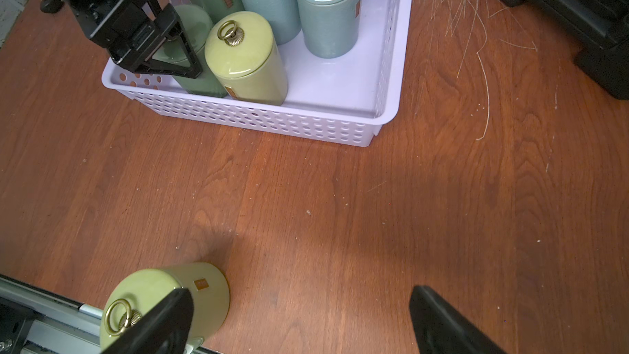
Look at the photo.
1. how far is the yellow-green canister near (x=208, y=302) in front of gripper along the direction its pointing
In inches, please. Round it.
~3 inches.
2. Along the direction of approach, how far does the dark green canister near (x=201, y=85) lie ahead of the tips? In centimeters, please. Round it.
~26 centimeters.
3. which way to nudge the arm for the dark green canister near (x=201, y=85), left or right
Left.
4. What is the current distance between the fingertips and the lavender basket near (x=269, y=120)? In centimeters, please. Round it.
~21 centimeters.
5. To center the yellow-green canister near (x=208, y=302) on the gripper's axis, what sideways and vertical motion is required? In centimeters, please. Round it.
9 centimeters left / 12 centimeters down.
